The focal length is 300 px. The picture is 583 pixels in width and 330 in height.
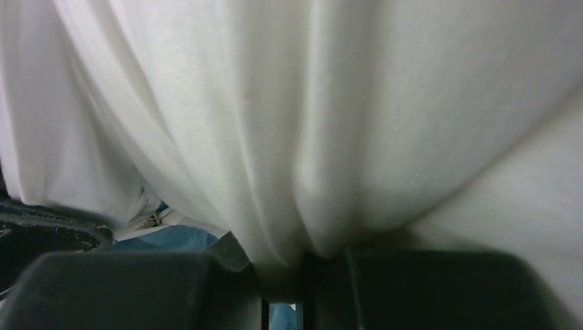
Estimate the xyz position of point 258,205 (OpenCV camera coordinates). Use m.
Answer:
(-0.007, 0.010, 0.074)

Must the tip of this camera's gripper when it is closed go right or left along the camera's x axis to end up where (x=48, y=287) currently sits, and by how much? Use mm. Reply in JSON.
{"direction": "left", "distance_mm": 22}

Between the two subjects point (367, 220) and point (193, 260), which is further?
point (367, 220)

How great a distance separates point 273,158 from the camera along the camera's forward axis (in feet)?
0.230

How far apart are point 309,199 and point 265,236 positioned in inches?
0.62

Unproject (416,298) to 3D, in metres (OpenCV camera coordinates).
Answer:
(0.013, 0.014, 0.031)

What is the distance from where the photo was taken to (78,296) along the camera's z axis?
30 mm

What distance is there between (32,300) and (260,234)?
0.050 metres

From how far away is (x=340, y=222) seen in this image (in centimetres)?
7.3

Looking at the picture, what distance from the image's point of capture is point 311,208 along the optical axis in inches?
2.82

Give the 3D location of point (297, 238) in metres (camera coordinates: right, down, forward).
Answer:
(0.002, 0.019, 0.079)

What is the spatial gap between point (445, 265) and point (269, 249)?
0.051 meters

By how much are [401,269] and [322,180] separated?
0.036 m

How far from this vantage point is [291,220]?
0.076 meters

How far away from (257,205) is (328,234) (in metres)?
0.019

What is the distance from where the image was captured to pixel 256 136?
0.225 ft

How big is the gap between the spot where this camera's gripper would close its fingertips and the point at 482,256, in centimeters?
11.9

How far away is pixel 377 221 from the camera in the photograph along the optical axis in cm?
7.4

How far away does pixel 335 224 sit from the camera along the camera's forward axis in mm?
73

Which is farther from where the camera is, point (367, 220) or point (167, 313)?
point (367, 220)

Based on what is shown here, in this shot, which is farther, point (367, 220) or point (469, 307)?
point (367, 220)

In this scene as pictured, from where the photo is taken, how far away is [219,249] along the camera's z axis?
0.084 m

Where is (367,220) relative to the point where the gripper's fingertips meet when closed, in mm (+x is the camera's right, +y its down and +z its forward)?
(22, -4, -76)
